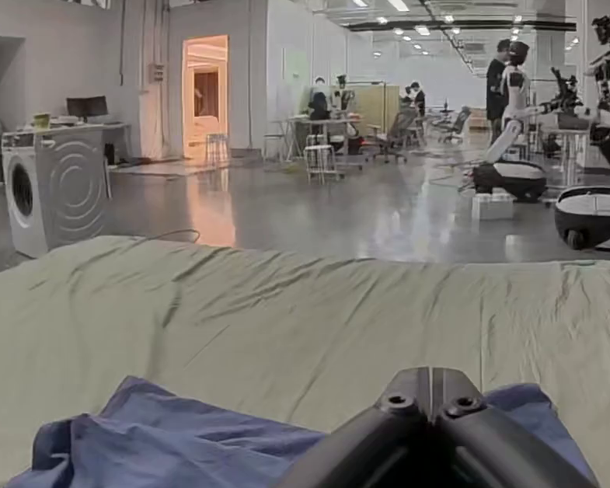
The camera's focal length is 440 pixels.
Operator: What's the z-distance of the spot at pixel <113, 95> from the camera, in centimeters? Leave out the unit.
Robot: 751.9
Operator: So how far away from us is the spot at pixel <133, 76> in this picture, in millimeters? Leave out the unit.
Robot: 7288
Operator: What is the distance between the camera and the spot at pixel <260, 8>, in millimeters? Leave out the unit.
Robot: 6894
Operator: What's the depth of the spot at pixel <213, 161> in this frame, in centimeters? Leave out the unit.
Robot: 736.2
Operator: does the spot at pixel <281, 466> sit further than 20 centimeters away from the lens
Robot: Yes
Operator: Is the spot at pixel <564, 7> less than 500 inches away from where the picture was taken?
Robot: Yes
